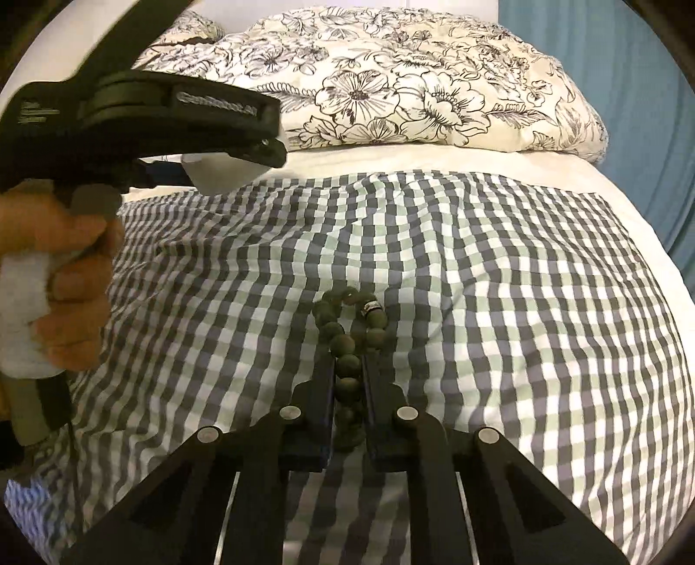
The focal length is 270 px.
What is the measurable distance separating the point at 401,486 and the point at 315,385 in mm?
63

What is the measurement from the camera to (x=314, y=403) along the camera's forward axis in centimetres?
7.9

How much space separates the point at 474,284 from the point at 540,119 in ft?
1.15

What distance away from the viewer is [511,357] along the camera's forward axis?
0.13 metres

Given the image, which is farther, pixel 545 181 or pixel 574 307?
pixel 545 181

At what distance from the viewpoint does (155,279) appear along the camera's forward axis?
0.20 meters

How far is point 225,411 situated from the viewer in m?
0.13

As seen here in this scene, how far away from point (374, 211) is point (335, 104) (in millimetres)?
180

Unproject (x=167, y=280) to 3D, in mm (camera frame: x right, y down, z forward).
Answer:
(-154, -10, 194)

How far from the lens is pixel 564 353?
12.1cm

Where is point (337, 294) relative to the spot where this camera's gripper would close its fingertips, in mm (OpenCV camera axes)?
(-7, -35, 40)

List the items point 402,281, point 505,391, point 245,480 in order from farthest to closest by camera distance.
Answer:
1. point 402,281
2. point 505,391
3. point 245,480

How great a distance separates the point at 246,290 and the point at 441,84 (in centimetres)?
34.5

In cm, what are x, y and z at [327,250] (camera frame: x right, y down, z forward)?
(-1.4, -3.0, 19.4)

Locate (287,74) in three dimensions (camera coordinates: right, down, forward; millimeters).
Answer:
(-80, -290, 263)

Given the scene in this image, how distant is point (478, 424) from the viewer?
112 millimetres

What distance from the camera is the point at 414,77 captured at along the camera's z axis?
10.20 inches

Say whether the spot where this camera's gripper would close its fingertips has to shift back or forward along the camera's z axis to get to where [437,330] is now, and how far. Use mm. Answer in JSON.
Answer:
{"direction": "forward", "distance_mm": 19}

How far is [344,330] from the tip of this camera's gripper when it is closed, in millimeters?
27

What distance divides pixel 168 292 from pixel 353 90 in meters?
0.31

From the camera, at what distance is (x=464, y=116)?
278 millimetres

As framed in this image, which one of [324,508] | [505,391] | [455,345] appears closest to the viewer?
[324,508]

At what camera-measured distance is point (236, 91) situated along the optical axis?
0.08 metres

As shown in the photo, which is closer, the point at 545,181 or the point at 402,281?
the point at 402,281

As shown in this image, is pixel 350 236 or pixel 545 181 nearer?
pixel 350 236

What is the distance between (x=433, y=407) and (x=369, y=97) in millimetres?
337

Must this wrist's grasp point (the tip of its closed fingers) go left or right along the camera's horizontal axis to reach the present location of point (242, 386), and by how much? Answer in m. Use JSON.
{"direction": "left", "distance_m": 0.061}
